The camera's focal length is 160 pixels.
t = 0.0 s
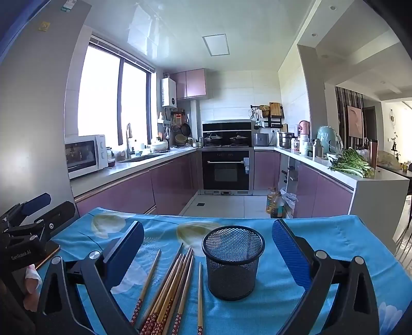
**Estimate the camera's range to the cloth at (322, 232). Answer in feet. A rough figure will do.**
1

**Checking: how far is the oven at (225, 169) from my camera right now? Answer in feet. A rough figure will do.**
8

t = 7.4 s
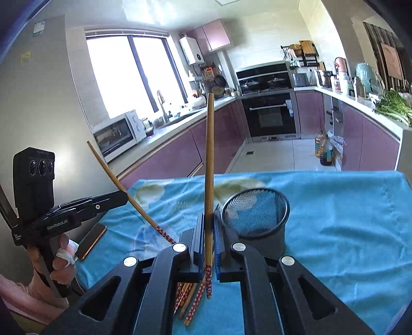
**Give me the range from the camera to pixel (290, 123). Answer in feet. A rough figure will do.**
7

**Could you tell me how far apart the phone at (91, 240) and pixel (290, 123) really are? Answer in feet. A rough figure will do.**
8

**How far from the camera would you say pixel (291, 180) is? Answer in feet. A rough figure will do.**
1

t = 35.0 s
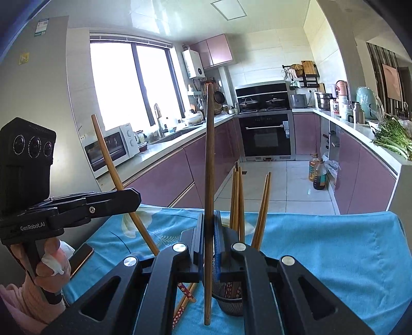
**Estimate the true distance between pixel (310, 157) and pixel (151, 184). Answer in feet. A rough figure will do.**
7

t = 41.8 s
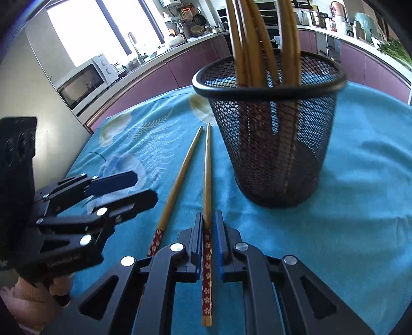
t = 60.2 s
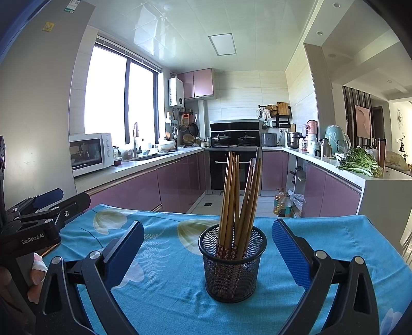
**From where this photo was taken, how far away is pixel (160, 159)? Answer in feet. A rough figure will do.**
4

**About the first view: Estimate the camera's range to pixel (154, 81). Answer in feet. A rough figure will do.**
7

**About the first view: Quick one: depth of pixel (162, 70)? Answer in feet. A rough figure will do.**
7

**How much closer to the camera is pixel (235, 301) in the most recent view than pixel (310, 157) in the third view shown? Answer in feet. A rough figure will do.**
6

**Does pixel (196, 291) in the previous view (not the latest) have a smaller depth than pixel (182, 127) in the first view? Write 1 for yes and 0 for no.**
1

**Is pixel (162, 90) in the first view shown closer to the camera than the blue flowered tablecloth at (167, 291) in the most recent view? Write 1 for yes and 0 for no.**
0

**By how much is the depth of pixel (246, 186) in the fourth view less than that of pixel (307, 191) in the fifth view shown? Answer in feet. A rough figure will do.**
4

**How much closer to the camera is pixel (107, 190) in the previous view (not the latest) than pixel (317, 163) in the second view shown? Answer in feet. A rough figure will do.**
4

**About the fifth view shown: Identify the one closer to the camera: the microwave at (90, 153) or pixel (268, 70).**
microwave at (90, 153)

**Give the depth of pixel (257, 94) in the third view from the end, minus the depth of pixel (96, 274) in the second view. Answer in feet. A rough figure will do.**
7

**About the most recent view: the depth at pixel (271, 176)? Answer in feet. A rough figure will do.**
8

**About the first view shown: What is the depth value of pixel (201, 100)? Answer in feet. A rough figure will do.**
9

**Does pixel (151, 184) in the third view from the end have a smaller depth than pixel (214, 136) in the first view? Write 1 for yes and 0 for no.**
1

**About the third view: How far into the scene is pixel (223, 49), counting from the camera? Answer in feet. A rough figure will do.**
6

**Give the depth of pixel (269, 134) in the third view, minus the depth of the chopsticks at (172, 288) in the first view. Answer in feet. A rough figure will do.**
6

